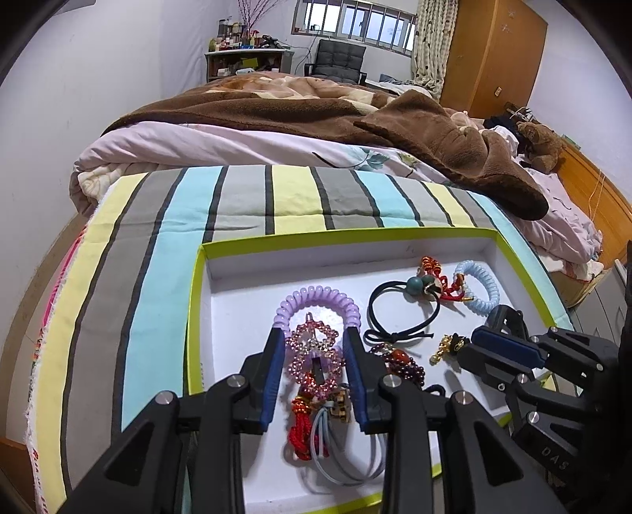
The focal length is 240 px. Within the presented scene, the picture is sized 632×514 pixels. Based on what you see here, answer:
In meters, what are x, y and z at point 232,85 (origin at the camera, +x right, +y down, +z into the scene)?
(-0.280, -0.653, 0.634)

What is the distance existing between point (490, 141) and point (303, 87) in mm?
753

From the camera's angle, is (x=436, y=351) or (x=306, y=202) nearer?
(x=436, y=351)

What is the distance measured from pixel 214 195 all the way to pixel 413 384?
22.2 cm

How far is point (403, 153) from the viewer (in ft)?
1.433

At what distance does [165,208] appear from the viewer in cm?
19.5

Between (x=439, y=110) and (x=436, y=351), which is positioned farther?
(x=439, y=110)

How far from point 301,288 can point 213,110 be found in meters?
0.517

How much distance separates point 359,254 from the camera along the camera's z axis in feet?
0.580

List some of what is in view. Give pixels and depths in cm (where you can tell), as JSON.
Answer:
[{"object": "lilac spiral hair tie", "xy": [320, 300]}, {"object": "pink beaded hair clip", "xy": [316, 356], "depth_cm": 12.2}]

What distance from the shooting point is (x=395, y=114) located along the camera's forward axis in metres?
0.531

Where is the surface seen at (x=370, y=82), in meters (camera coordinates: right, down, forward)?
(0.535, -1.730, 1.678)

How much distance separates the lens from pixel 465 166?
0.446m

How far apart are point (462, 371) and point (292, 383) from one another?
11.7cm

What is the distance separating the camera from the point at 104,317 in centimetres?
12.5

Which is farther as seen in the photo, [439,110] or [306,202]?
[439,110]

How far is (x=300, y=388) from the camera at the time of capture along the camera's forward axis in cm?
10.9

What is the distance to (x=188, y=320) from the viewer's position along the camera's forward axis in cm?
10.5
